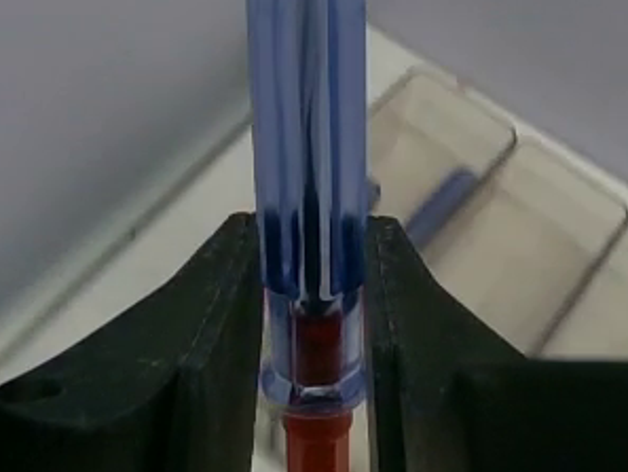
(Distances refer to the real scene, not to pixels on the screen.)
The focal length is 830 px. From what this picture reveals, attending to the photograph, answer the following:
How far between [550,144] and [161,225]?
0.273 metres

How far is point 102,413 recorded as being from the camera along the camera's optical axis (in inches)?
2.56

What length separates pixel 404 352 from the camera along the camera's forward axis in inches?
3.40

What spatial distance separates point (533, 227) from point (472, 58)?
124mm

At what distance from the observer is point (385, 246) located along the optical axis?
0.126m

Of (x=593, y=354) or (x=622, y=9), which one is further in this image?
(x=593, y=354)

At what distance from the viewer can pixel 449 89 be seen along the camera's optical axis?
59.2 cm

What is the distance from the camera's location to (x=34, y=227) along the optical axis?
0.490 metres

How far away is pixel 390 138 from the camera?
565mm

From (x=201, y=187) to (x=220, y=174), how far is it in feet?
0.052

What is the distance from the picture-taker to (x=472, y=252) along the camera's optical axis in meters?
0.531

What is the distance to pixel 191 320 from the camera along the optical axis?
9.7cm

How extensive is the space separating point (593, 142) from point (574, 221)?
0.181 ft

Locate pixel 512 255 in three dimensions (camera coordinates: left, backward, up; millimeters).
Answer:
(-128, -533, -12)

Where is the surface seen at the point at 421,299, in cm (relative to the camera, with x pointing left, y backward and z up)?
(-1.3, -10.3, -0.8)

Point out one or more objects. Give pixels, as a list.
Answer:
- blue-handled screwdriver (305, 113)

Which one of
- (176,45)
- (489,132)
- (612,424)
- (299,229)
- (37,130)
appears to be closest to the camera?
(612,424)

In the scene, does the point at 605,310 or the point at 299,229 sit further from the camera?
the point at 605,310
